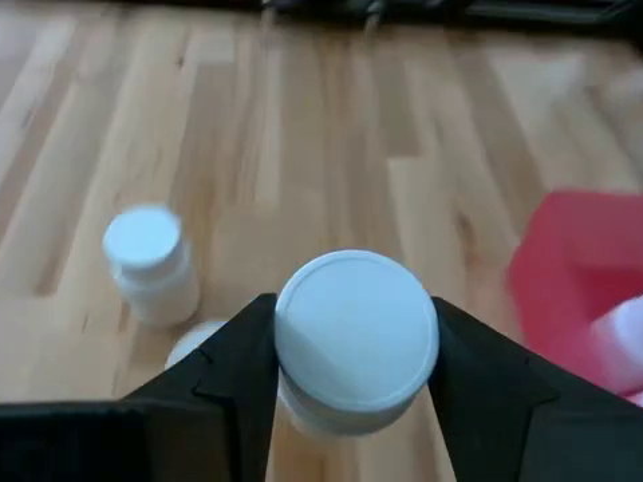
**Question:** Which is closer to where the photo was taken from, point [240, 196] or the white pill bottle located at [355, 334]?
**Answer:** The white pill bottle located at [355, 334].

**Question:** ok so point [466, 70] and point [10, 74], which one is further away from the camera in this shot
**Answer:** Point [466, 70].

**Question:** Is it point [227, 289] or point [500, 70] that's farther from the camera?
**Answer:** Point [500, 70].

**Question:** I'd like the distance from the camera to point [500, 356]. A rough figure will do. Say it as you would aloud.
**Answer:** Seven centimetres.

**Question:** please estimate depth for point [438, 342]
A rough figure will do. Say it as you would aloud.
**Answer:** Nine centimetres.

